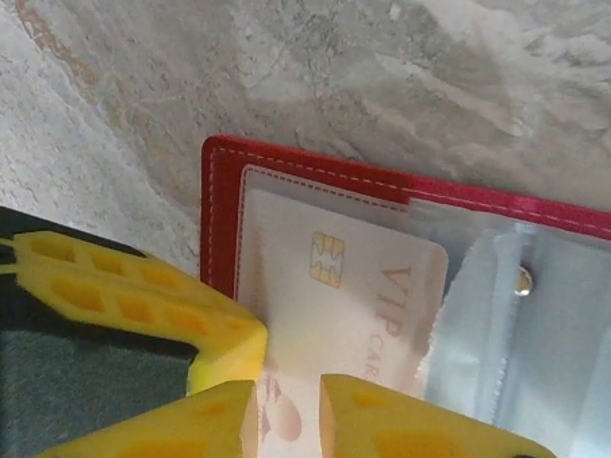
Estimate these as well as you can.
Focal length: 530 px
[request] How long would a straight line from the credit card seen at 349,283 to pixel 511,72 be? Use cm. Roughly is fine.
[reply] 5
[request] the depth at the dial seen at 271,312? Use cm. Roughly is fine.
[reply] No dial in this image.
